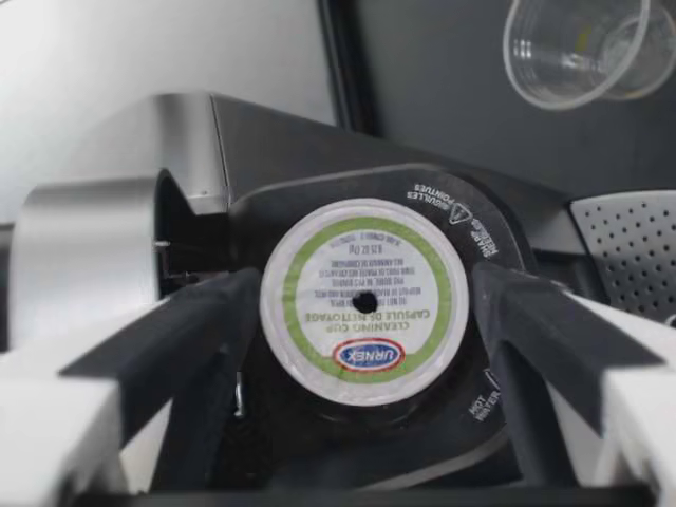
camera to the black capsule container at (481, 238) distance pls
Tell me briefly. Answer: Maybe 18.2 cm.
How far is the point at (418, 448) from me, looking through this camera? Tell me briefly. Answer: Estimated at 17.6 cm.
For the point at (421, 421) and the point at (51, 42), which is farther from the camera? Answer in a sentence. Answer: The point at (51, 42) lies farther out.
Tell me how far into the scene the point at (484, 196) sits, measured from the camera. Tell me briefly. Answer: 18.4 cm, roughly.
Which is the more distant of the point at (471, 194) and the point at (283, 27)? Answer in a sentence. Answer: My answer is the point at (283, 27).
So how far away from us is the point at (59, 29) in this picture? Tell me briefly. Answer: 53.3 cm from the camera.
